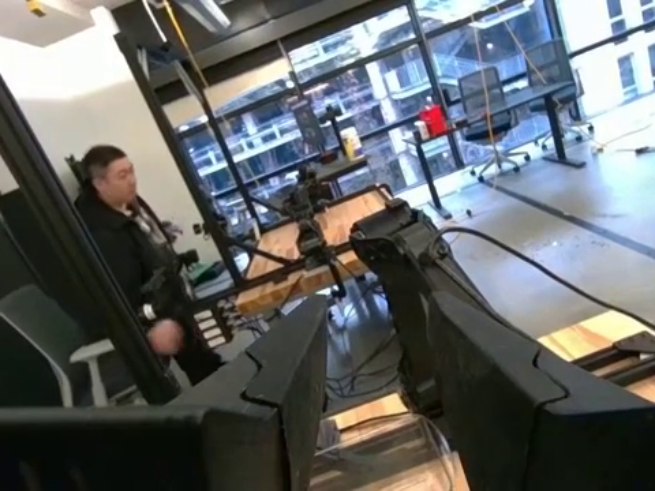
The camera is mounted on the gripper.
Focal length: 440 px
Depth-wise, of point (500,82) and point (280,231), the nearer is point (280,231).
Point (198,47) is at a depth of 4.94 m.
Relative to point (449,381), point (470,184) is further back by 4.91 m.
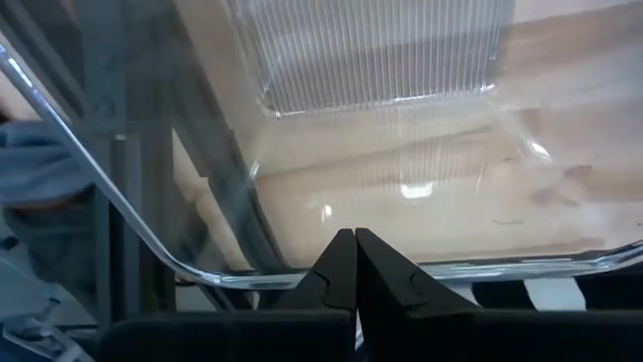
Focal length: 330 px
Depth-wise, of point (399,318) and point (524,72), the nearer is point (399,318).
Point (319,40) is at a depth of 0.16 m.
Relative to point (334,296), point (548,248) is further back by 0.18 m.
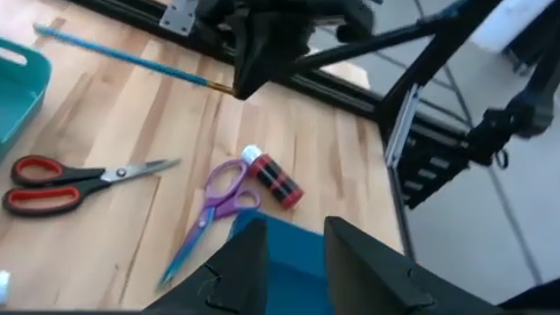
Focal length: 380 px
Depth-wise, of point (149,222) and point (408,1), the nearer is point (149,222).
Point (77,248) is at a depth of 0.36 m.
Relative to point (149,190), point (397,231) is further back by 0.14 m.
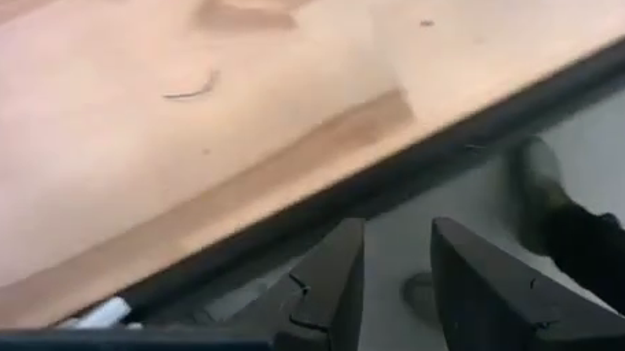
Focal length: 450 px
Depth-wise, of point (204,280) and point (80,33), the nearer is point (80,33).
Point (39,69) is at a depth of 0.16 m.
